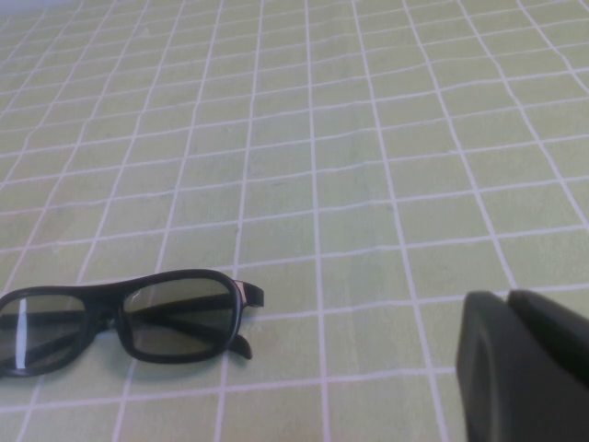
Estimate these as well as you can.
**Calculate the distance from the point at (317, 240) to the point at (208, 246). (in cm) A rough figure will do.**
7 cm

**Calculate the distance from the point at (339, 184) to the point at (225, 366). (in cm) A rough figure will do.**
15 cm

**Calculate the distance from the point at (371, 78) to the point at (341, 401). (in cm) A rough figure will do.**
31 cm

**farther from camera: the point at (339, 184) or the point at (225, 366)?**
The point at (339, 184)

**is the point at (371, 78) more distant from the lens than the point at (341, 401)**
Yes

